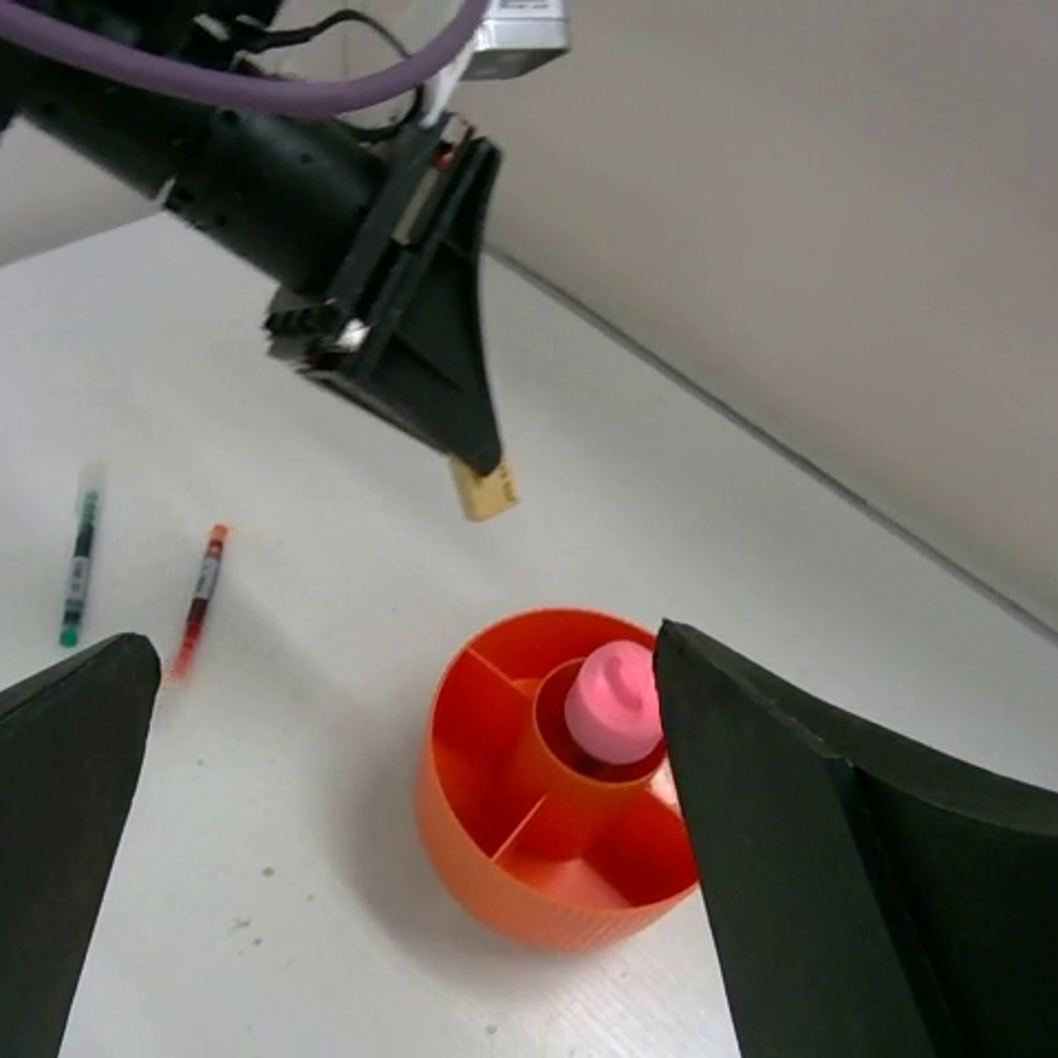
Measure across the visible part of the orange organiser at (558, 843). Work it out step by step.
True span ≈ 15.4 cm
Edge pixels: (515, 619), (575, 948)
Apparent span = √((575 − 515)² + (948 − 619)²) = 334 px
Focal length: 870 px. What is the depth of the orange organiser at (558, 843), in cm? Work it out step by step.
Distance from the camera = focal length × true span ÷ apparent span = 870 × 15.4 ÷ 334 = 40.1 cm
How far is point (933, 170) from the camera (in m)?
0.526
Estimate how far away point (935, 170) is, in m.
0.525
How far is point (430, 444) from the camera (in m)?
0.343
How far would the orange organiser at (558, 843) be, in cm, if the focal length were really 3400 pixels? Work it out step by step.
Distance from the camera = focal length × true span ÷ apparent span = 3400 × 15.4 ÷ 334 = 156.8 cm
